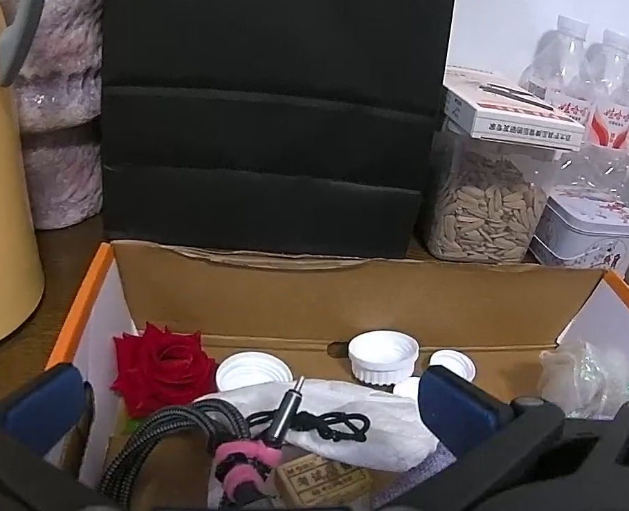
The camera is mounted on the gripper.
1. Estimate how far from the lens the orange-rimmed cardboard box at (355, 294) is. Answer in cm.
30.9 centimetres.
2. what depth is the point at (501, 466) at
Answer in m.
0.076 metres.
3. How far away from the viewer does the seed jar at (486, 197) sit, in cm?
41.6 centimetres.
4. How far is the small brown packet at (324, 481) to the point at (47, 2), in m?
0.353 metres.
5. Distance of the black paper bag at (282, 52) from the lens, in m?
0.355 metres.
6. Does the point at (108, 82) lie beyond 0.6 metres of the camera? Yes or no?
No.
